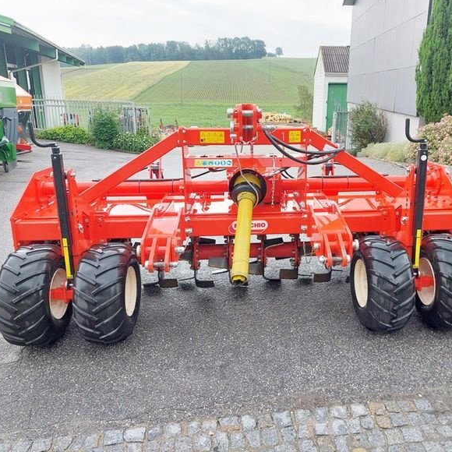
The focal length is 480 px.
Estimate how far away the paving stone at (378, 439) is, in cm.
250.6
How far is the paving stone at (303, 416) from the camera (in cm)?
266.8
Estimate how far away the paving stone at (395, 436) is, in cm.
251.6
